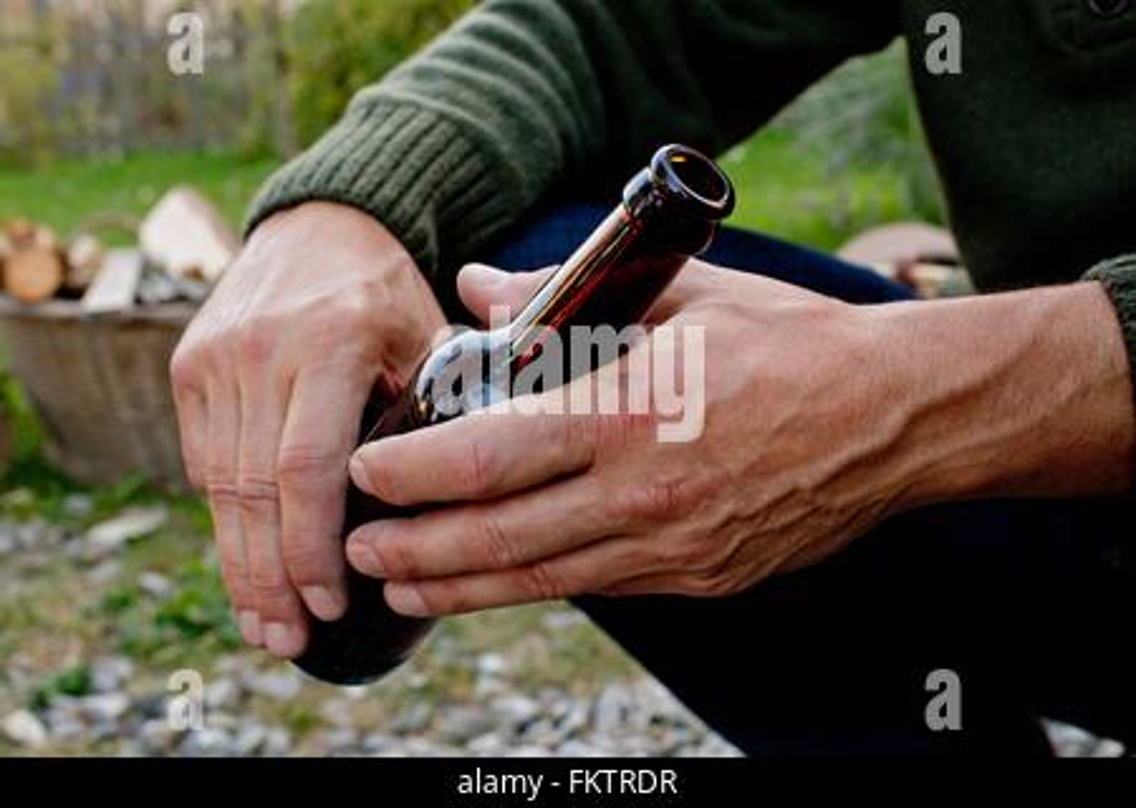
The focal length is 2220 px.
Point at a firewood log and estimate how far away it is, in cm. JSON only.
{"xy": [188, 236], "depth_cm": 227.3}
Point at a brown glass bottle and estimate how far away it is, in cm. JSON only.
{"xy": [493, 359], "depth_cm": 84.0}
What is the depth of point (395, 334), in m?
0.93
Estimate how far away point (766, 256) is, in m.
0.99
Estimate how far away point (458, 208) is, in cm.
99.7
